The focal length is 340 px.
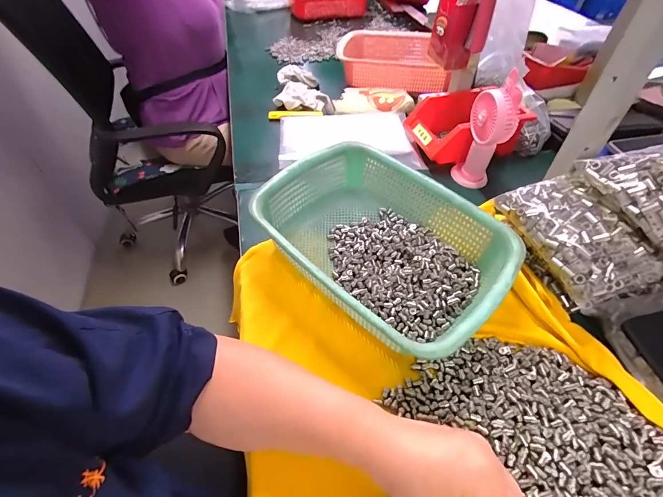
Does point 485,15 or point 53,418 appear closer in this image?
point 53,418

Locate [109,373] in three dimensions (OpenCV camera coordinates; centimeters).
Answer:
(-14.4, 8.0, 22.2)

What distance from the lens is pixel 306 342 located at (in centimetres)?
40.1

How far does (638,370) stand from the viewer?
0.36 m

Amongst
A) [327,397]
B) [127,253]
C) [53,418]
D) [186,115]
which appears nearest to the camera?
[53,418]

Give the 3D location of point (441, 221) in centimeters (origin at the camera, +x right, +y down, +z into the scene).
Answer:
(15.2, -3.7, 47.3)

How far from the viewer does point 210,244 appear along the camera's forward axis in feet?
4.88

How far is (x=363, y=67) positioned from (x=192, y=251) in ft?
3.59

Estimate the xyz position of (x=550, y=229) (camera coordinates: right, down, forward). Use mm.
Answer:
(246, -22, 385)

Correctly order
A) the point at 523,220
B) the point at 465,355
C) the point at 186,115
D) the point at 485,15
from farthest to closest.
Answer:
the point at 186,115
the point at 485,15
the point at 523,220
the point at 465,355

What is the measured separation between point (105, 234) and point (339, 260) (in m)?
1.43

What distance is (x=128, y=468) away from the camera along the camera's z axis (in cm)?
24.1

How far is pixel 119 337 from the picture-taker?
258 millimetres

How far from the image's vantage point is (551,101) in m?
0.74

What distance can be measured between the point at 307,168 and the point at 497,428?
373 mm

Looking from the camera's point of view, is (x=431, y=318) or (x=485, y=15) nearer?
(x=431, y=318)

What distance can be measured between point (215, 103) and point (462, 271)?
3.180ft

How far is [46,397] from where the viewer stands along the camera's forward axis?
0.18m

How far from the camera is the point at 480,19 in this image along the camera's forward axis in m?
0.53

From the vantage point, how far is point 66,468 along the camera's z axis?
0.19 m

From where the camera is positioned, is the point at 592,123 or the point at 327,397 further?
the point at 592,123

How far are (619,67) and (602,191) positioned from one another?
0.13 meters

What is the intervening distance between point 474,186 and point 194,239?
1.25 meters
